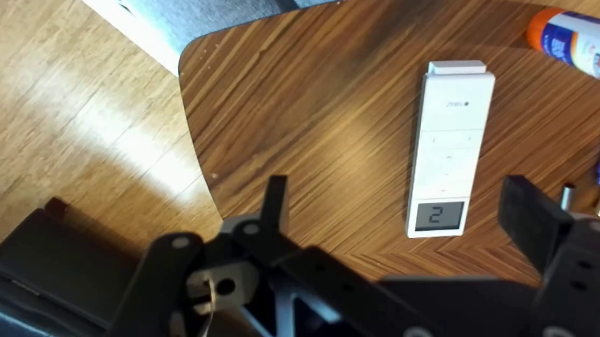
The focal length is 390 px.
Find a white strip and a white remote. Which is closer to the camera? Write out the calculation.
White strip: at (457, 67), depth ≈ 24.7 cm
White remote: at (447, 160), depth ≈ 27.5 cm
Comparison: 24.7 < 27.5
Closer to the camera: white strip
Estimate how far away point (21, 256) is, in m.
1.158
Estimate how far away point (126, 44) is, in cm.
118.0
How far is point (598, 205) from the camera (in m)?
0.310
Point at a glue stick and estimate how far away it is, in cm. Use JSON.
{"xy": [592, 52], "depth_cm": 19.0}
